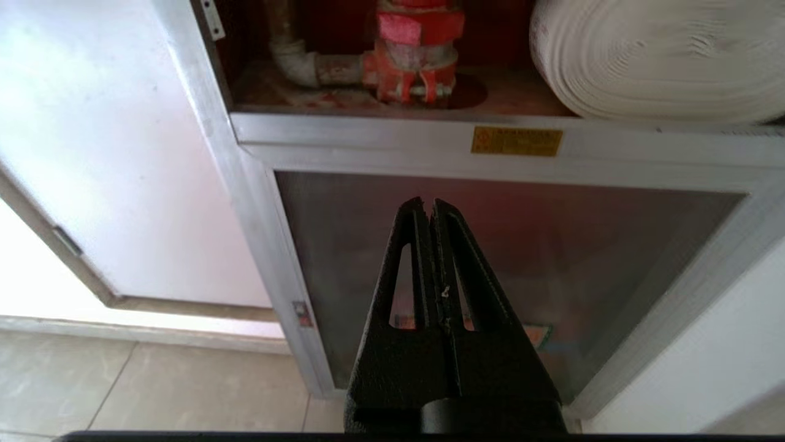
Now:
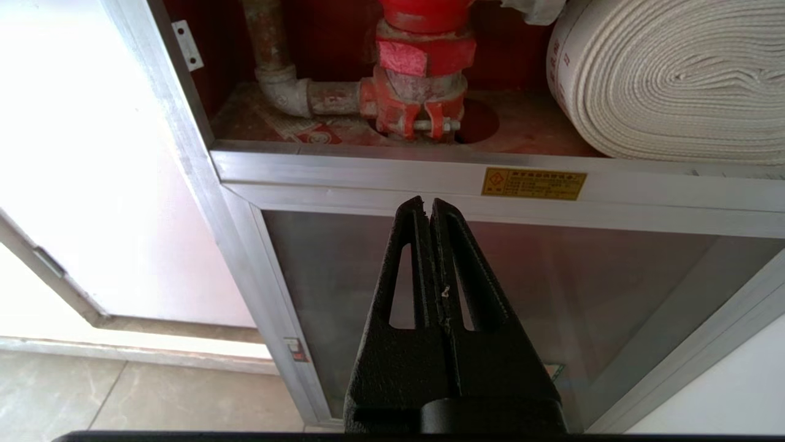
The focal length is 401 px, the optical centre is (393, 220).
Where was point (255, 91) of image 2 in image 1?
[267, 67]
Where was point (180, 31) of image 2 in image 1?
[206, 3]
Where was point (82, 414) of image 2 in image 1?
[96, 389]
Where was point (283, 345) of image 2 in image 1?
[290, 310]
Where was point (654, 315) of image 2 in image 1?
[633, 273]
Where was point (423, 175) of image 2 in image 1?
[419, 134]
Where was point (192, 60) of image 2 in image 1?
[216, 30]
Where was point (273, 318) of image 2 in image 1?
[282, 282]
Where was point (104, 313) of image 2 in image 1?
[117, 293]
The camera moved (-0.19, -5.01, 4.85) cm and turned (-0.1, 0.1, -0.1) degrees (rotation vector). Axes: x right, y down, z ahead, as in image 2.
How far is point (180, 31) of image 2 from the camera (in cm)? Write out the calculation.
Same point in image 1: (206, 3)
Lens distortion: small
Without the rotation = (206, 3) rotated by (0.1, -0.1, 0.1) degrees = (205, 2)
Disparity in y = 2 - 31 = -29 px
Pixels from centre = 2 - 220 = -218 px
Depth = (focal length · move down - pixels from centre · move ahead) / disparity = (401 · (-5.01) - (-218) · 4.85) / (-29) = (-2009.01 - (-1057.3)) / (-29) = -951.71 / (-29) = 32.8 cm
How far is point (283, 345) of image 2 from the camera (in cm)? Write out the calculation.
Same point in image 1: (290, 310)
Lens distortion: small
Without the rotation = (290, 310) rotated by (0.1, -0.1, 0.1) degrees = (289, 309)
Disparity in y = 309 - 345 = -36 px
Pixels from centre = 309 - 220 = 89 px
Depth = (focal length · move down - pixels from centre · move ahead) / disparity = (401 · (-5.01) - 89 · 4.85) / (-36) = (-2009.01 - 431.65) / (-36) = -2440.66 / (-36) = 67.8 cm
